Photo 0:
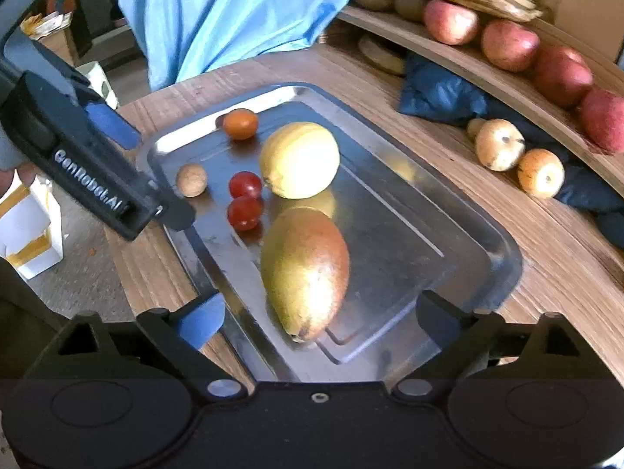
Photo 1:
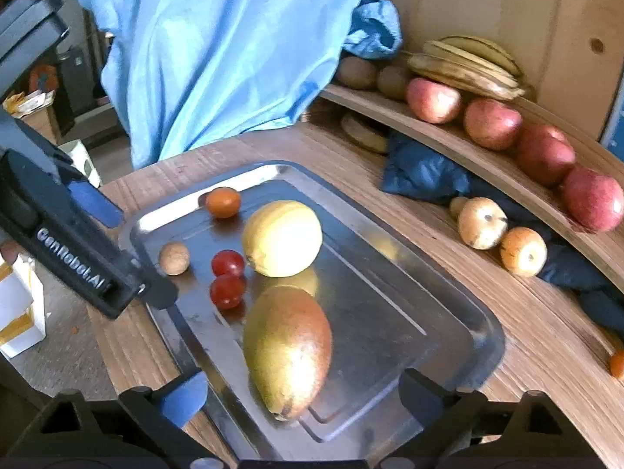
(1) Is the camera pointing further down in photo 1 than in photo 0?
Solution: no
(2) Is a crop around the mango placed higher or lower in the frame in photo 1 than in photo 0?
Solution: lower
